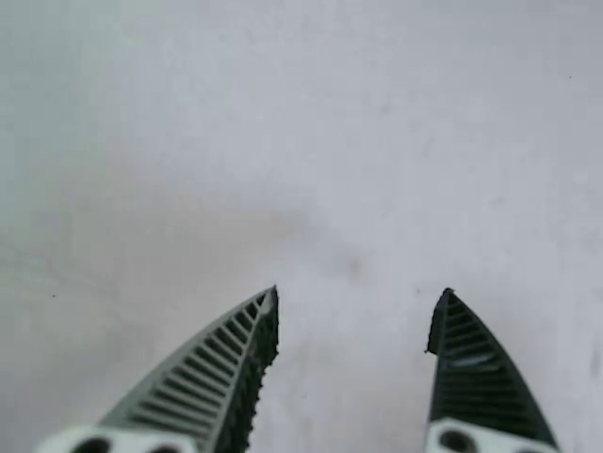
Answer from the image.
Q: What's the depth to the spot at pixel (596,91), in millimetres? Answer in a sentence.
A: It's about 229 mm away.
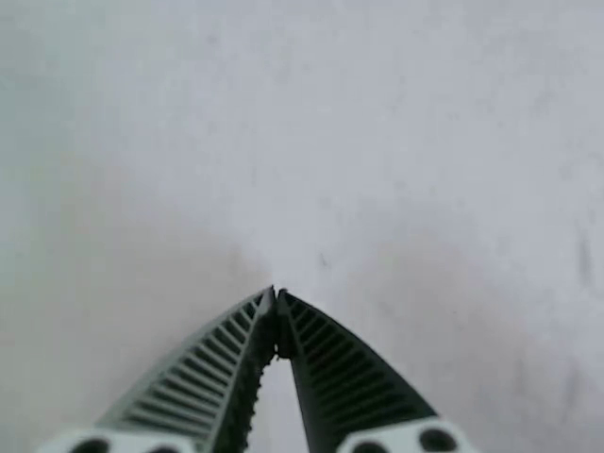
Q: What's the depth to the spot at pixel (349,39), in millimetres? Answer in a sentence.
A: It's about 158 mm away.
